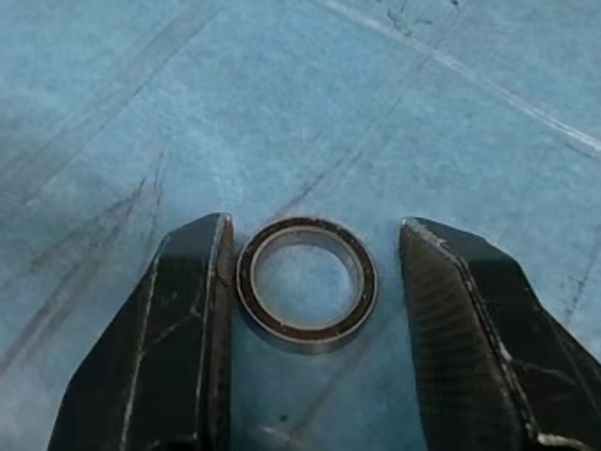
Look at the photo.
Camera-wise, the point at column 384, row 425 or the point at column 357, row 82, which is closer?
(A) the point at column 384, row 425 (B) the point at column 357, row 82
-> (A) the point at column 384, row 425
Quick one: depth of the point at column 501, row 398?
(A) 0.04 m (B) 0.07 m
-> (B) 0.07 m
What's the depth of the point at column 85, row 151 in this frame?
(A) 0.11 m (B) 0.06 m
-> (A) 0.11 m
